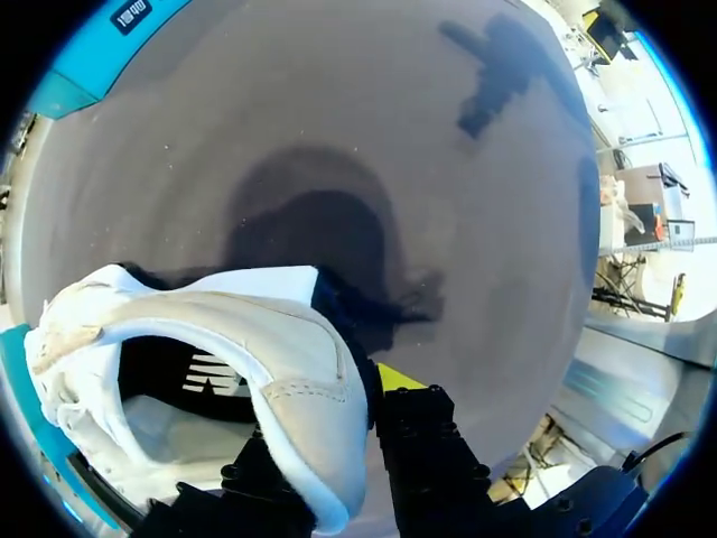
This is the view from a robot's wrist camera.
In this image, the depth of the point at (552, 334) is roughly 7 inches.
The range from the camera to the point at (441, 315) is 6 inches.
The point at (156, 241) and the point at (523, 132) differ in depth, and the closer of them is the point at (156, 241).
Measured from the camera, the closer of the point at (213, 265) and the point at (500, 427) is the point at (213, 265).
